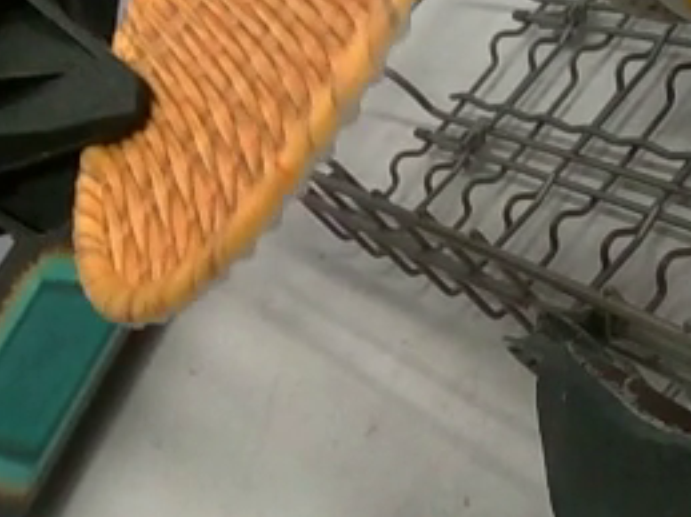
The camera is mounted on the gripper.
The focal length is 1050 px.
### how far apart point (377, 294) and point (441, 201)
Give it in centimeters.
5.5 cm.

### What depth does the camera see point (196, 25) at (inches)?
10.5 in.

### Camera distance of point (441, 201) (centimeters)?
51.1 cm.

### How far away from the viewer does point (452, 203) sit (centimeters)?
50.5 cm.

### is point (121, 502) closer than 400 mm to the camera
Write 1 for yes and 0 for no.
0

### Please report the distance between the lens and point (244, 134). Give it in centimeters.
21.0 cm.

